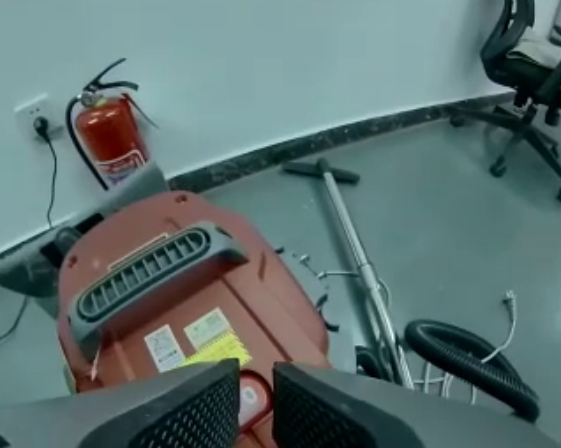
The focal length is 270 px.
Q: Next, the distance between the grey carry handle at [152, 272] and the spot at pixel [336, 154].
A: 95.7 cm
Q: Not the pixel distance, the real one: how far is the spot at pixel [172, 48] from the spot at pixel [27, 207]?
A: 60.4 cm
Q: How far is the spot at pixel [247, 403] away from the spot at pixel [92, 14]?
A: 71.3 cm
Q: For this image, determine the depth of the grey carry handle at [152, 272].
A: 16.5 cm
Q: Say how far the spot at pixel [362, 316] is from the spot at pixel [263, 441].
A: 53.6 cm
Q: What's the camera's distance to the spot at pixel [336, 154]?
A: 101.9 cm
